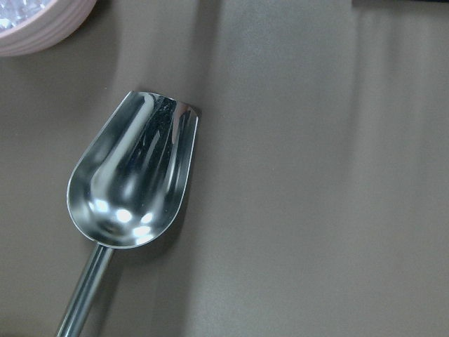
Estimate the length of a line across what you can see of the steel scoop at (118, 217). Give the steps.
Real size ~ 8.5 cm
Edges: (68, 184), (151, 240)
Size in the image = sqrt((151 - 68)**2 + (240 - 184)**2) = 100 px
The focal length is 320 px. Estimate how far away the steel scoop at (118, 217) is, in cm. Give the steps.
Distance = focal length * real size / size in the image = 320 * 8.5 / 100 = 27.2 cm
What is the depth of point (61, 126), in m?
0.319
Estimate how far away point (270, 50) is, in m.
0.321
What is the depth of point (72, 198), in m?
0.273
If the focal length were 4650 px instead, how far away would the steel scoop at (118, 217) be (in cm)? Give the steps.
Distance = focal length * real size / size in the image = 4650 * 8.5 / 100 = 395.2 cm
